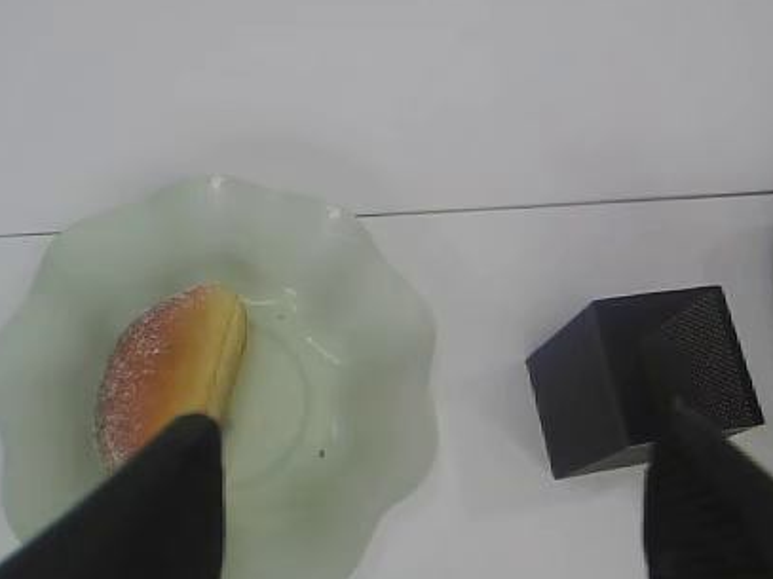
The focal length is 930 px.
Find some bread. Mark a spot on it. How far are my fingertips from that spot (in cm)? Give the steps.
Where the fingertips would meet: at (436, 478), depth ≈ 12.0 cm
Bread: at (175, 363), depth ≈ 45.3 cm
Forward = object depth - fingertip depth = 45.3 - 12.0 = 33.3 cm
Right of the fingertips ≈ -12.0 cm
Down from the fingertips ≈ 3.2 cm
Straight-line distance = sqrt(forward^2 + right^2 + down^2) = sqrt(33.3^2 + (-12.0)^2 + 3.2^2) = 35.5 cm
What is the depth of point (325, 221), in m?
0.512
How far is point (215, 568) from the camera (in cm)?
11.4
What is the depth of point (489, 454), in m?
0.530
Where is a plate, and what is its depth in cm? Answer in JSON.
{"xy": [331, 443], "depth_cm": 51.1}
